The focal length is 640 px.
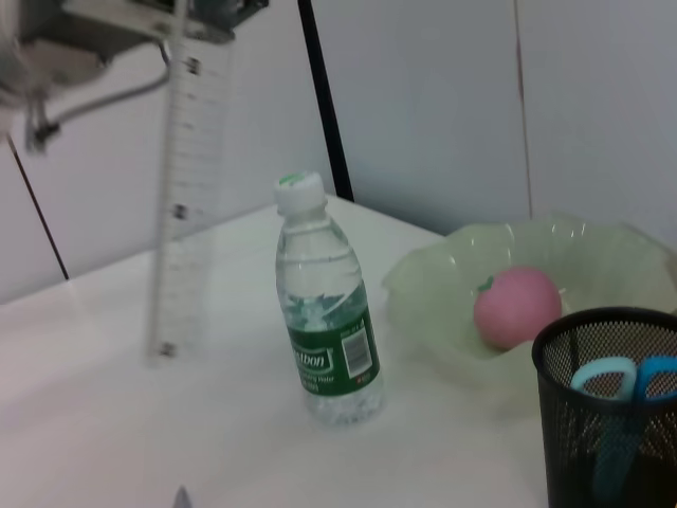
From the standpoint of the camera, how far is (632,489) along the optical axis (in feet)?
0.97

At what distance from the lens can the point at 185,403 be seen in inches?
20.57

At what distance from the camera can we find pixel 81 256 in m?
0.83

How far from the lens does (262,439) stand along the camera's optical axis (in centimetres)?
46.3

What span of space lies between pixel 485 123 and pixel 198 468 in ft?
1.37

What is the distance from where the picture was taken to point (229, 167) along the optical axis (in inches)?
34.87

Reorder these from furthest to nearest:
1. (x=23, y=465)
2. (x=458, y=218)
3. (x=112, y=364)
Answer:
(x=458, y=218), (x=112, y=364), (x=23, y=465)

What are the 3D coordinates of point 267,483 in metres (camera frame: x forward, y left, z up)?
(0.422, 0.051, -0.149)

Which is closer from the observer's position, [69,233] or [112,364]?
[112,364]

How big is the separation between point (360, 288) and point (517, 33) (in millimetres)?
287

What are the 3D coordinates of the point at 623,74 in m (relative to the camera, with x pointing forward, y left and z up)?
(0.482, -0.207, 0.135)

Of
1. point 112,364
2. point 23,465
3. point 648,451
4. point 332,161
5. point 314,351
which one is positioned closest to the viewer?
point 648,451

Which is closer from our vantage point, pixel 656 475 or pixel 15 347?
pixel 656 475

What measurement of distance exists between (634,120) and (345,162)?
51.9 cm

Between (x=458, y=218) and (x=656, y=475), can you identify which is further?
(x=458, y=218)

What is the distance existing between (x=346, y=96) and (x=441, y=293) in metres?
0.42

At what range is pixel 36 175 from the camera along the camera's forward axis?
2.533ft

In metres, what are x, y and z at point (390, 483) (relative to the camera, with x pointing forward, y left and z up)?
(0.402, -0.028, -0.142)

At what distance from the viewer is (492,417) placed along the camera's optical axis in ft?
1.44

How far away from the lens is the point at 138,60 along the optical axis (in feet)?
2.58

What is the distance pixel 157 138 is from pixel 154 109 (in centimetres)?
3.7

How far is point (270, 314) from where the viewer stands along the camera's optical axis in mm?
631

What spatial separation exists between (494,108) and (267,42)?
37.4cm
